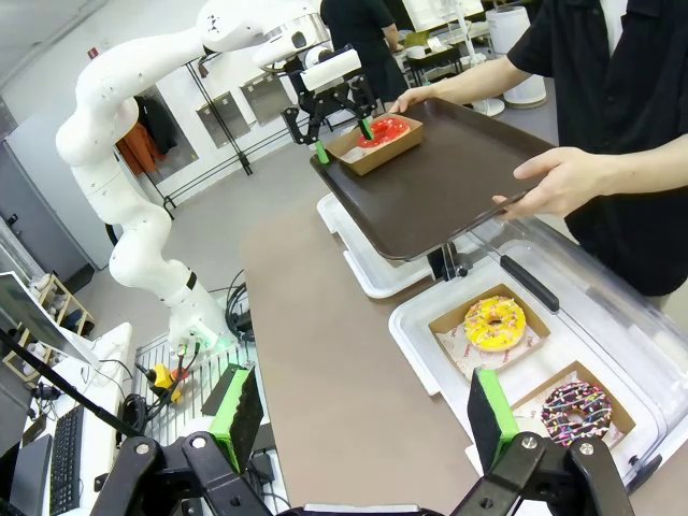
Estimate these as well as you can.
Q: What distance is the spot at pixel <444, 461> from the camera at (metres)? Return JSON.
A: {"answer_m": 0.460}
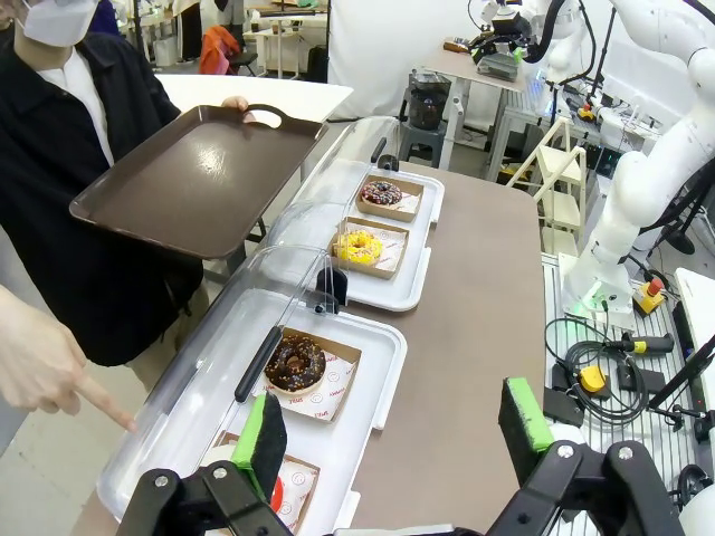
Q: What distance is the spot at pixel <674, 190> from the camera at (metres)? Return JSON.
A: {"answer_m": 0.639}
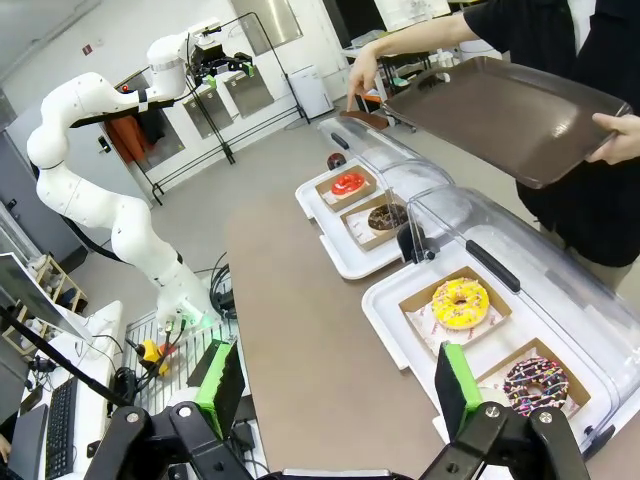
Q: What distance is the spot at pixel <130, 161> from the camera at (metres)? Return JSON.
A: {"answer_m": 3.715}
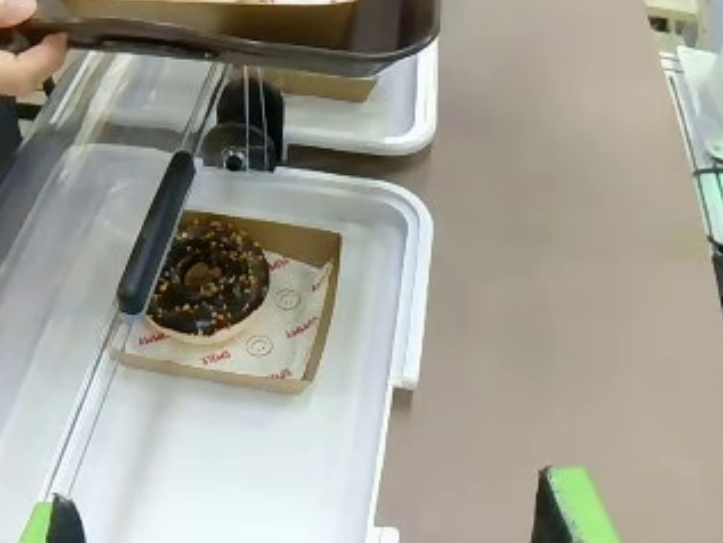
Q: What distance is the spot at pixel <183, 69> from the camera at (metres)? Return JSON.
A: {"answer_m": 0.722}
